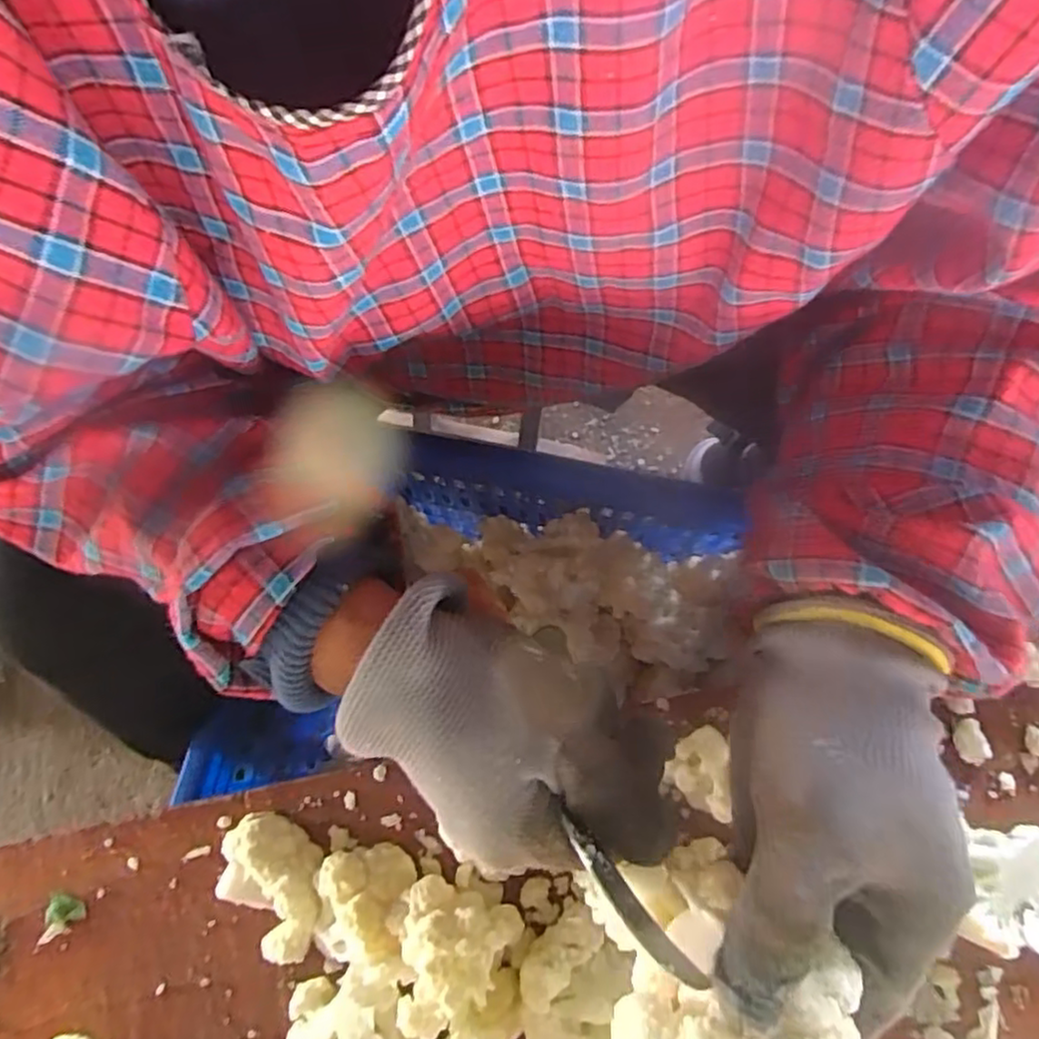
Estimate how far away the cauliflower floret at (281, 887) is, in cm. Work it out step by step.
Endpoints: (269, 812), (270, 963)
Actual size ≈ 6.8 cm
Size in the image = √((270 - 269)² + (963 - 812)²) = 151 px
Focal length ≈ 690 px
Depth = focal length · actual size / size in the image = 690 · 6.8 / 151 = 31.1 cm
